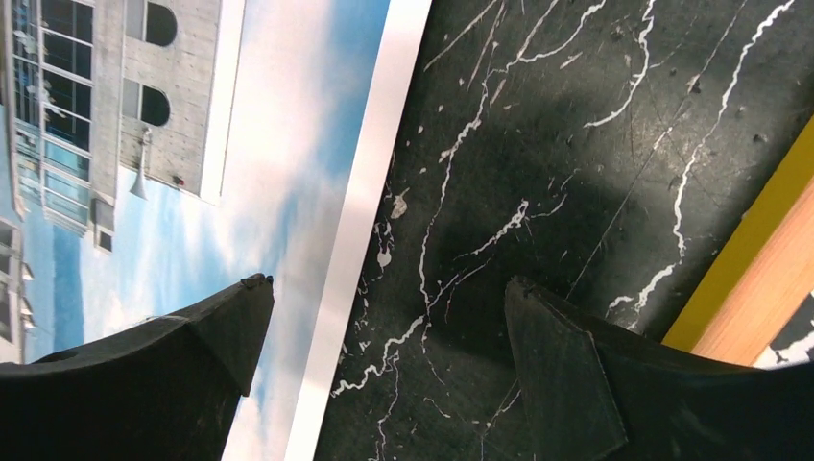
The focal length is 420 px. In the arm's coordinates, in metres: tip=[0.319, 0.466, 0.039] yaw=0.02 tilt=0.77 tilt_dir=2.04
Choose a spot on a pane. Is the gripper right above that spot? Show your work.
Pane: pixel (60, 157)
Going straight down, the gripper lands at: (406, 270)
Offset right in the picture ≈ -0.194 m
Offset up in the picture ≈ 0.044 m
Picture right, in the arm's axes = (cos(yaw), sin(yaw)) = (cos(0.02), sin(0.02)) = (1.000, 0.020)
Picture up, in the arm's axes = (-sin(yaw), cos(yaw)) = (-0.020, 1.000)
Move = offset right × picture right + offset up × picture up = -0.194 × (1.000, 0.020) + 0.044 × (-0.020, 1.000) = (-0.195, 0.040) m
New position = tip + move = (0.319, 0.466) + (-0.195, 0.040) = (0.124, 0.506) m
Distance to move = √((-0.195)² + 0.040²) = 0.199 m
Lined up (within 0.02 m)? 0.199 ≥ 0.02, so no
